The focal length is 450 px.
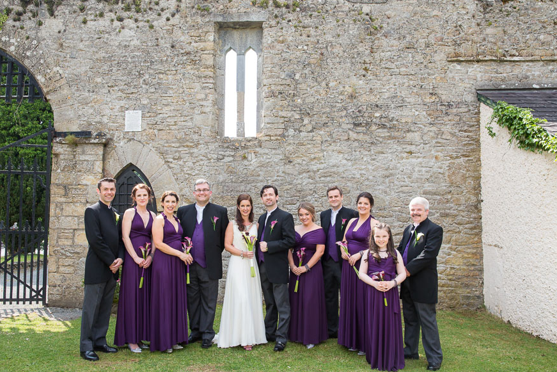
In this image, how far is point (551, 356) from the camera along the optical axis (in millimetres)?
4942

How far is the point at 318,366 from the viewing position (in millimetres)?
4381

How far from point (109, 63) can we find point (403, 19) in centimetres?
496

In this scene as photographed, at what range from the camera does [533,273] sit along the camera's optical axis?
5.88m

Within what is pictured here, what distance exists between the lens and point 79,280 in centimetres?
714

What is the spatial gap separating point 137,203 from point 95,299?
3.50 ft

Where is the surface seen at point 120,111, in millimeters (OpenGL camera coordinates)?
(-2636, 1236, -7413)

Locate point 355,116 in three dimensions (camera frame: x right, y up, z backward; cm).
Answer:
(127, 114, -742)

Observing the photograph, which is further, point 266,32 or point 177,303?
point 266,32

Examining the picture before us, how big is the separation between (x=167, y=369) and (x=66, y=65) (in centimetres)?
556

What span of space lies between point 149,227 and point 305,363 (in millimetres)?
2138

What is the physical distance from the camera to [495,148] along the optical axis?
6894mm

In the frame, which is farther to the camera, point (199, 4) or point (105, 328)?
point (199, 4)

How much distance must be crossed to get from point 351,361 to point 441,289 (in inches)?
130

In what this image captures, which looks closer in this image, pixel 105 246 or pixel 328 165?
pixel 105 246

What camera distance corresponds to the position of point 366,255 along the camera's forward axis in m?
4.42

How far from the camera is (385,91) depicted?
294 inches

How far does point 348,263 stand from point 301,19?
14.9 feet

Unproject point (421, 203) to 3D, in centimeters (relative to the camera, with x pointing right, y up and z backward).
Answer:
(142, -18, -448)

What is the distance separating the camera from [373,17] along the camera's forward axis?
7.57 meters

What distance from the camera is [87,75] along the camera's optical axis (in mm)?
7449
